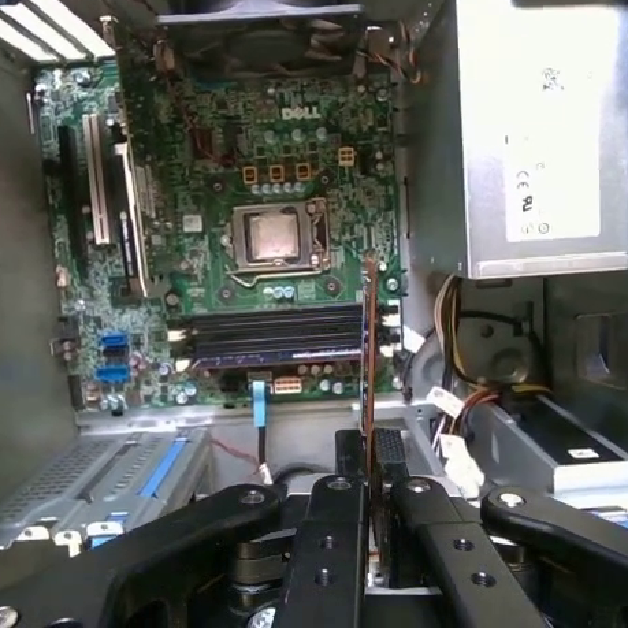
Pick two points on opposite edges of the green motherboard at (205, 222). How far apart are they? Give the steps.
Real size: about 24.3 cm
Opposite edges: (52, 231), (397, 211)
Size in pixels = sqrt((397 - 52)^2 + (231 - 211)^2) = 346 px
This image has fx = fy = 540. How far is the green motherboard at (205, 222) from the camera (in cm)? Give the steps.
Distance = focal length * real size / size in pixels = 540 * 24.3 / 346 = 37.9 cm
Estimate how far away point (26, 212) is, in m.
0.353
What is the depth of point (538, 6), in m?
0.231
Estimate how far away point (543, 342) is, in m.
0.404
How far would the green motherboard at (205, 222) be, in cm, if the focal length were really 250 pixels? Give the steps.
Distance = focal length * real size / size in pixels = 250 * 24.3 / 346 = 17.6 cm
